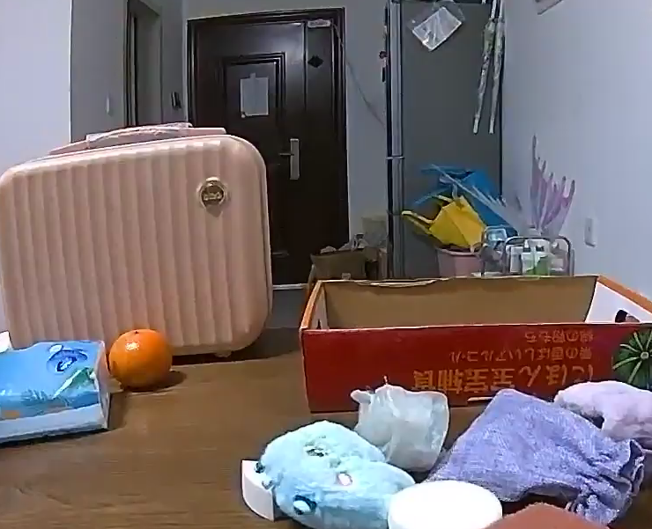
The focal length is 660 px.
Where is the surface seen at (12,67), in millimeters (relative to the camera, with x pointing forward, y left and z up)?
(2672, 1425, 947)

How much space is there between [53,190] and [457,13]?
2842 mm

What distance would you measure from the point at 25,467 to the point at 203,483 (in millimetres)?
157

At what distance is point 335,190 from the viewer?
501.0 cm

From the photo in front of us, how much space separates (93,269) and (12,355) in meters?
0.16

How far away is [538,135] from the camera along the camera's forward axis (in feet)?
8.42

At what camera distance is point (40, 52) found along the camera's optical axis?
2.67m

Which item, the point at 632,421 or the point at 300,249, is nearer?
the point at 632,421

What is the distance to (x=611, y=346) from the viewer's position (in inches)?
19.89

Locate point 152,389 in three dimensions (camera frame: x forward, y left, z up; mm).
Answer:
(618, 169, -115)

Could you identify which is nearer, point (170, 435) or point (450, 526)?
point (450, 526)

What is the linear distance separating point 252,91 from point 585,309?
14.654 feet

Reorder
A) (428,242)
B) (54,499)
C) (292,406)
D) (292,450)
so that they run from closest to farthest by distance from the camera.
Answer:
1. (292,450)
2. (54,499)
3. (292,406)
4. (428,242)

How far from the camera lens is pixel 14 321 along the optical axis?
2.223ft

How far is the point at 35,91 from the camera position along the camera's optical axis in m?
2.70

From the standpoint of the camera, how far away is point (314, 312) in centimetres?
59.5

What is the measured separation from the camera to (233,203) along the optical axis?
0.67 metres

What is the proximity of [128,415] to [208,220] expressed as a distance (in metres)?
0.21

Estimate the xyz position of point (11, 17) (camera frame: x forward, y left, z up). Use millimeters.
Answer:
(2634, 1452, 1187)

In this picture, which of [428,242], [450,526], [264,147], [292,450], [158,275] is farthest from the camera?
[264,147]

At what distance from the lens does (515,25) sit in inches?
111.48

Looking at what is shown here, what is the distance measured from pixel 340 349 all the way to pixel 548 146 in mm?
2192

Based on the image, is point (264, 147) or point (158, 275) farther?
point (264, 147)
